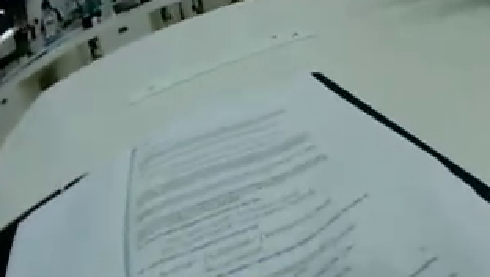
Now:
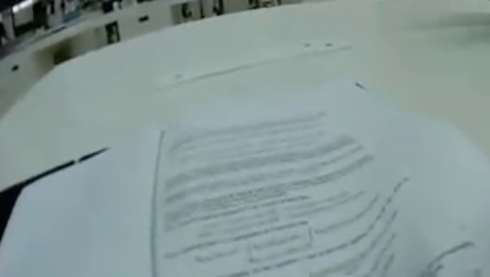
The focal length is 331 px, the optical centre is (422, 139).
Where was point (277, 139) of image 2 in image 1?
[235, 142]
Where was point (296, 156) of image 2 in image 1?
[251, 158]
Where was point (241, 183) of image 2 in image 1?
[200, 193]
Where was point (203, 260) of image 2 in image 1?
[168, 274]
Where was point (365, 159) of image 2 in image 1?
[317, 154]
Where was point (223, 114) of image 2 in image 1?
[188, 122]
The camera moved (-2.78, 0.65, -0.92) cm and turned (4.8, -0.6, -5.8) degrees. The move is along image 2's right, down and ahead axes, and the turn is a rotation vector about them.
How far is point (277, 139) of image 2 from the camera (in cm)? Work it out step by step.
Match in image 1: (235, 142)
Lens distortion: too large to triangulate
Estimated depth ~ 21.7 cm
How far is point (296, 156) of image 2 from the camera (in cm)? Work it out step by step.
Match in image 1: (251, 158)
Lens distortion: too large to triangulate
Estimated depth ~ 20.0 cm
